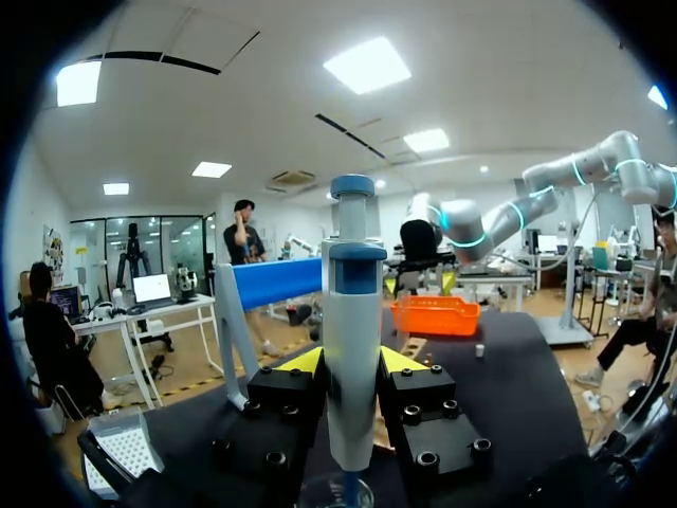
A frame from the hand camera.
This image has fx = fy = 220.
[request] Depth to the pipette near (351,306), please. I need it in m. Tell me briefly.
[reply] Estimated at 0.09 meters.
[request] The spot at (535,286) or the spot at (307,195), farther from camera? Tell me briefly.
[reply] The spot at (307,195) is further.
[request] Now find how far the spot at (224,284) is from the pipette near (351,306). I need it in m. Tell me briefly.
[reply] Around 0.26 meters.
